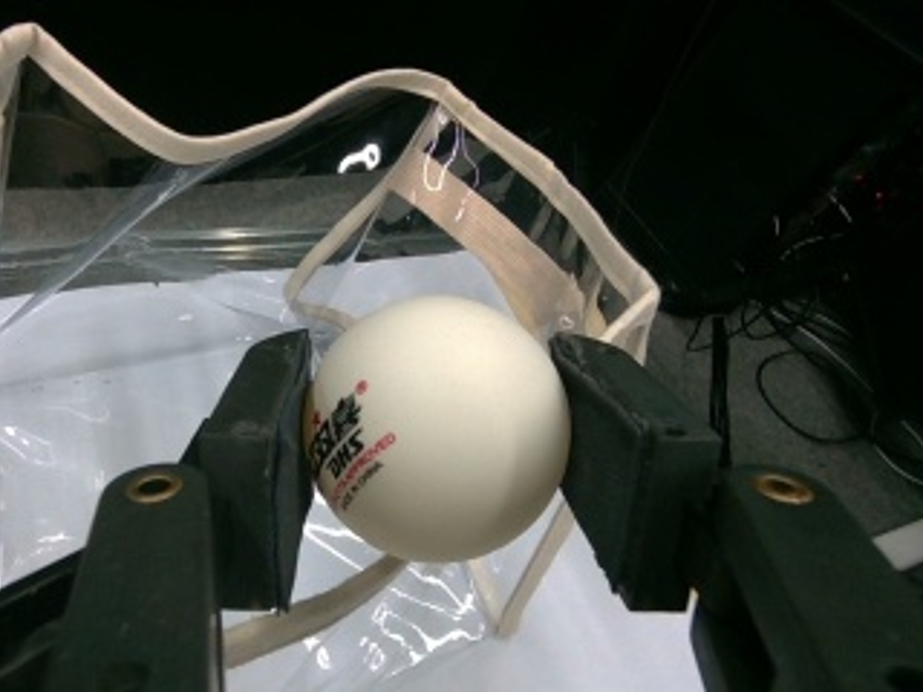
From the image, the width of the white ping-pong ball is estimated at 4cm.
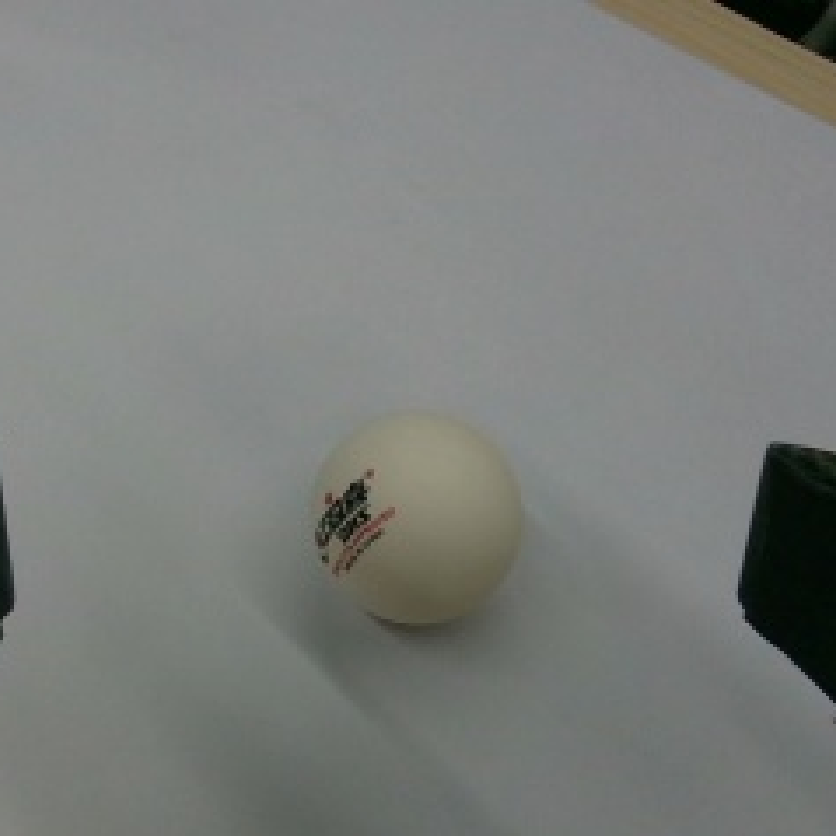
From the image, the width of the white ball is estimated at 4cm.
